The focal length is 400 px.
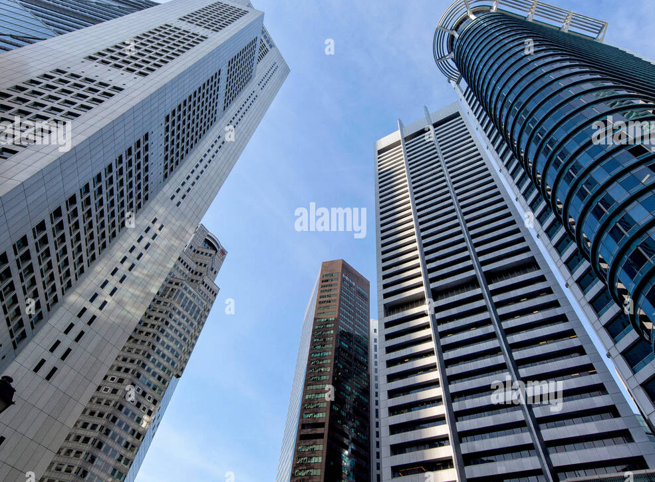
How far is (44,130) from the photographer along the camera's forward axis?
126 ft

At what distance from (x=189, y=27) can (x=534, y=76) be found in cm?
5899

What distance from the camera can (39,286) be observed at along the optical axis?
39.0 meters

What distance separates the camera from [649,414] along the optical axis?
34.2 m

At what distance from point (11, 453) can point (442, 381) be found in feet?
162

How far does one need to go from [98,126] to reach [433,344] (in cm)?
5268

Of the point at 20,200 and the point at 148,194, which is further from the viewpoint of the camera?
the point at 148,194

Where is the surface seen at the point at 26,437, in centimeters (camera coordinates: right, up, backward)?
(-2909, -1898, -3852)

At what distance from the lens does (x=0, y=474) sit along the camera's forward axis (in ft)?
119

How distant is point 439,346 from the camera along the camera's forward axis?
61.6 metres

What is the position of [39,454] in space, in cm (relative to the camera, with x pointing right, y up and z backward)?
(-2857, -2122, -3951)

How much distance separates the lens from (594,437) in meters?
43.1

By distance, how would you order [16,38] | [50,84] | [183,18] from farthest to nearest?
[183,18] → [16,38] → [50,84]

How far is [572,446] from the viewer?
43413mm

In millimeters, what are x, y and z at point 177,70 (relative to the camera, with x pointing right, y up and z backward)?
(-20835, 23644, -56854)

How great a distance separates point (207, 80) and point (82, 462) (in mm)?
73988

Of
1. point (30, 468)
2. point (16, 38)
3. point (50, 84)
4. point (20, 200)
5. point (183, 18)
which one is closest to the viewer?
point (20, 200)

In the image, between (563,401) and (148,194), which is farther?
(148,194)

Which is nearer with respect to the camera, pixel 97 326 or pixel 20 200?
pixel 20 200

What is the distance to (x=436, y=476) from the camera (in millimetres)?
46362

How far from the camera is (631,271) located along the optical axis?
3101 centimetres

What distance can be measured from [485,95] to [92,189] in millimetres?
60656

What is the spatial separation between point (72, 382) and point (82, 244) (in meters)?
15.3
